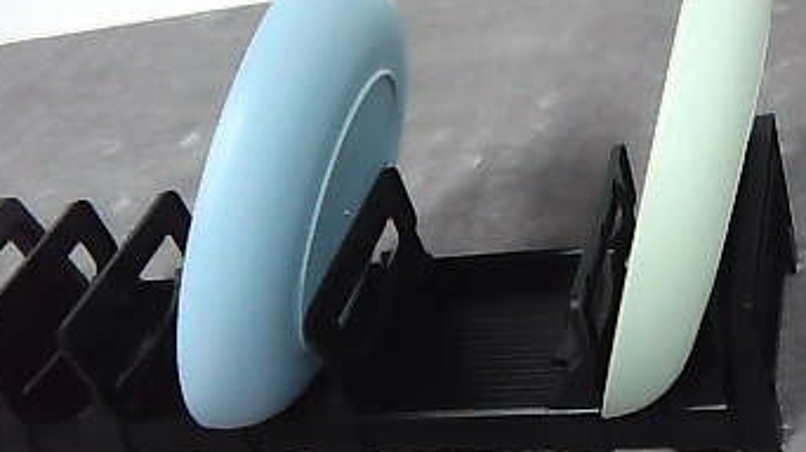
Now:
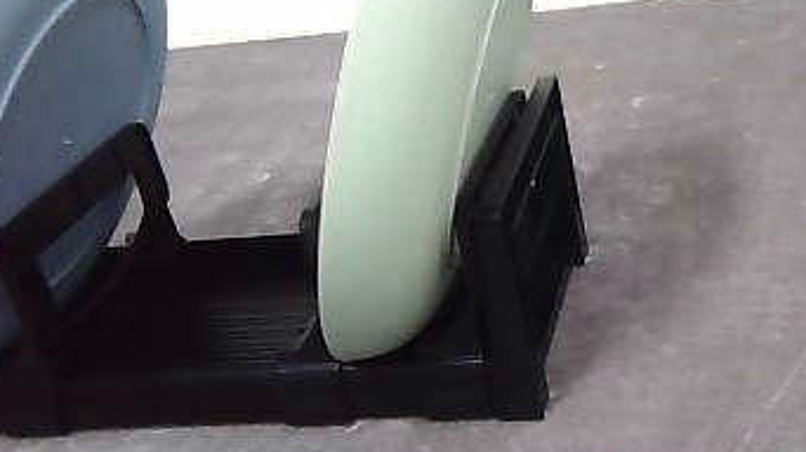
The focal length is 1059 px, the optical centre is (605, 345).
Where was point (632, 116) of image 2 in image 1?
out of view
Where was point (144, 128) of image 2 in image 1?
[394, 169]
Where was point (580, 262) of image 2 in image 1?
[793, 271]
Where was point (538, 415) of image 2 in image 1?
[777, 450]
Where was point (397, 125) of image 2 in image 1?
[677, 271]
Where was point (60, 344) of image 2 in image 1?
[357, 386]
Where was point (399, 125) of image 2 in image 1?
[679, 271]
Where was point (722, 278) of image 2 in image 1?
out of view
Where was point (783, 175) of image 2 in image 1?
out of view
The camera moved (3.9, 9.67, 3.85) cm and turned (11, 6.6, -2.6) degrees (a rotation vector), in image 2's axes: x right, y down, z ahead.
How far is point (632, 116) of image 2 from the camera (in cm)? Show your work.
In image 1: out of view, so can't triangulate
Estimated depth: about 57.1 cm
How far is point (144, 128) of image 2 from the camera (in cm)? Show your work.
In image 1: (394, 169)
Lens distortion: small
Corrected for the turn = (394, 169) rotated by (-11, -6.6, 2.6) degrees = (271, 360)
Disparity in y = 360 - 128 = 232 px
Pixels from centre = 360 - 345 = 15 px
Depth = (focal length * move down - pixels from centre * move ahead) / disparity = (1059 * 9.67 - 15 * 3.85) / 232 = (10240.53 - 57.75) / 232 = 10182.78 / 232 = 43.9 cm
